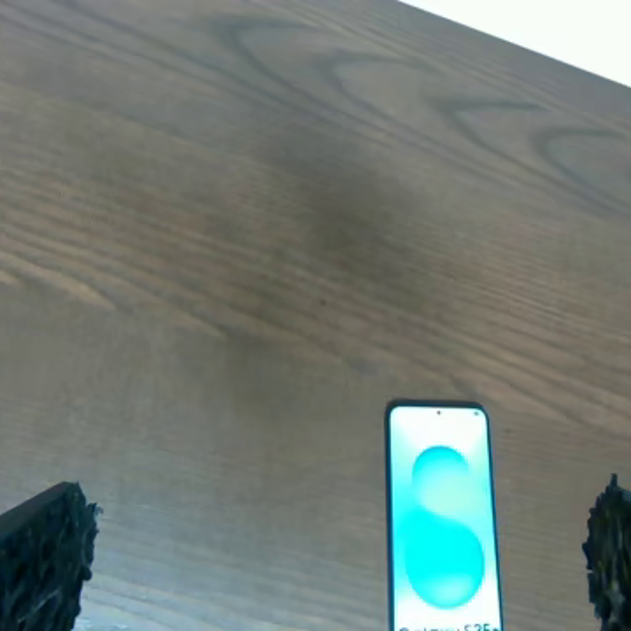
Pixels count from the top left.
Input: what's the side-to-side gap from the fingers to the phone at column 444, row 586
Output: Around 64 mm right.
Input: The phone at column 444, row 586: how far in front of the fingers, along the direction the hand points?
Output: I'd say 182 mm.
